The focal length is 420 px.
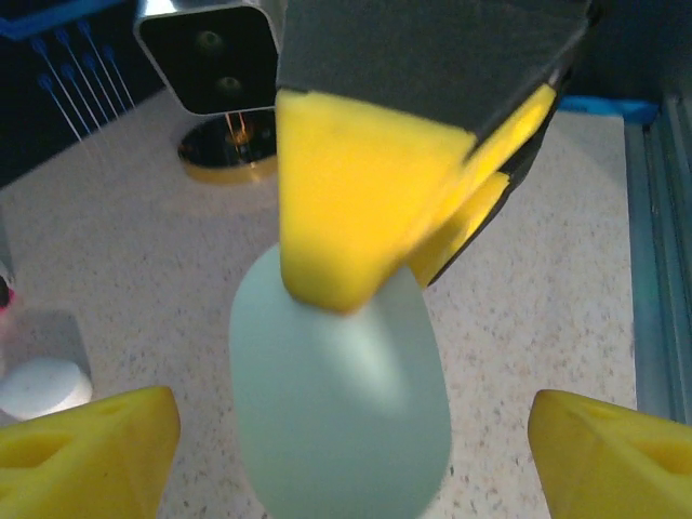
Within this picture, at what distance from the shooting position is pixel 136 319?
35.3 cm

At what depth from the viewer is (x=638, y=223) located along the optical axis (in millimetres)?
390

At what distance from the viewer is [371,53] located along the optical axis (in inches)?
2.78

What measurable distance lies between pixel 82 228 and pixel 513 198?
455 millimetres

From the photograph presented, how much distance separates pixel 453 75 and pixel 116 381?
331 millimetres

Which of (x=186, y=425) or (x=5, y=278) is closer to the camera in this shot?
(x=186, y=425)

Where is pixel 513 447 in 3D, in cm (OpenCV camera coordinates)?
(10.0, 11.3, 25.0)

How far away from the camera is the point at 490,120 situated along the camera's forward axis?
0.065m

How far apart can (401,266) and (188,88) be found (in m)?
0.106

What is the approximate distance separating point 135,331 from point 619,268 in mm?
398

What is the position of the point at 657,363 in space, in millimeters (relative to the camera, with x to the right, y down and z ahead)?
(216, 72, 288)

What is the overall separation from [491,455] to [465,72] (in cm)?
24.2

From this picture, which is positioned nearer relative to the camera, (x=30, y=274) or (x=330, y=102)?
(x=330, y=102)

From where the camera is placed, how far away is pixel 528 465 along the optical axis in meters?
0.241

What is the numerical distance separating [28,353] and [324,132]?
0.383 m

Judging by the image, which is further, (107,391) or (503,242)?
(503,242)

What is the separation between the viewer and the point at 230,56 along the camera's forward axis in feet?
0.430

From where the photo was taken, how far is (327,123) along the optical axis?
0.068 m

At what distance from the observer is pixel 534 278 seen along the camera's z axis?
341 mm

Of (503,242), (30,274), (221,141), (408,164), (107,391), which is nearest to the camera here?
(408,164)

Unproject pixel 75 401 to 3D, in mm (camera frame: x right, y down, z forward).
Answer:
(-185, 98, 284)

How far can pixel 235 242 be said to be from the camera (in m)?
0.411

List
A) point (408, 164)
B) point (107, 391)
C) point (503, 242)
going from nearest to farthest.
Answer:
point (408, 164), point (107, 391), point (503, 242)
